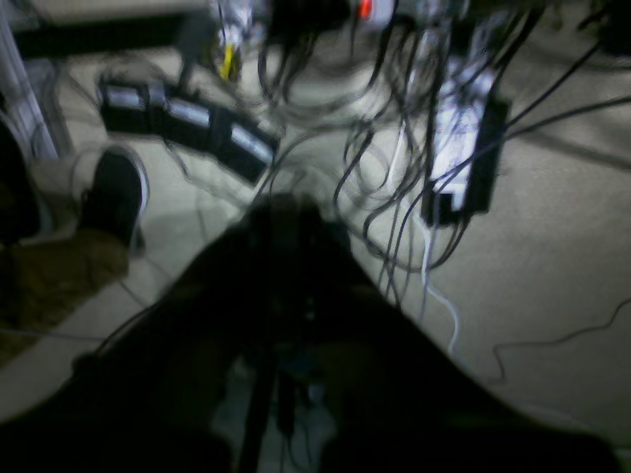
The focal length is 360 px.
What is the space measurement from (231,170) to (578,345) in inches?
34.90

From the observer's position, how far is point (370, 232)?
77.5cm

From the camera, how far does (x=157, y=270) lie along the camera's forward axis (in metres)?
0.87

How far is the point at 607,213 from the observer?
2.414ft

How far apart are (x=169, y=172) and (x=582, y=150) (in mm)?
798

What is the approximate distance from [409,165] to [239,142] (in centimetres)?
32.6

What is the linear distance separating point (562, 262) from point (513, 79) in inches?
15.84

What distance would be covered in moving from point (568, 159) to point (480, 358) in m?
0.51

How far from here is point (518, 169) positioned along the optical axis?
2.347 feet

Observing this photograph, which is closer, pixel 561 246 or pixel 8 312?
pixel 8 312

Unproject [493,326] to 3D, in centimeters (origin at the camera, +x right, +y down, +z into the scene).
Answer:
(41.9, 21.3, 88.4)

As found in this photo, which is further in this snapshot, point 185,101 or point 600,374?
point 600,374

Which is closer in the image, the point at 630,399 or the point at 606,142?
the point at 606,142

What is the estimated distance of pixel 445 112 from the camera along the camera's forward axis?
0.65 m

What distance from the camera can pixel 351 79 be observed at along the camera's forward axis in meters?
0.63

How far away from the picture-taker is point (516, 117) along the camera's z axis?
66.9 centimetres

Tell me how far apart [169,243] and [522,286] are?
816mm

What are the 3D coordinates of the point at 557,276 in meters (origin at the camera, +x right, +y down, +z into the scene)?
(0.515, 0.087, 0.812)

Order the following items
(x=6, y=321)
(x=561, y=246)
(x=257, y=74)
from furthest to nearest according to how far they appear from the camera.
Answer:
(x=561, y=246) > (x=257, y=74) > (x=6, y=321)

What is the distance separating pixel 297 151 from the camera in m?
0.70

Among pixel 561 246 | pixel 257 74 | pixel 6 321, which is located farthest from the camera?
pixel 561 246

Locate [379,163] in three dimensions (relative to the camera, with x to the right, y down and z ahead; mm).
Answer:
(121, -140, 703)

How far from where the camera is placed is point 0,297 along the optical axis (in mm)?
464
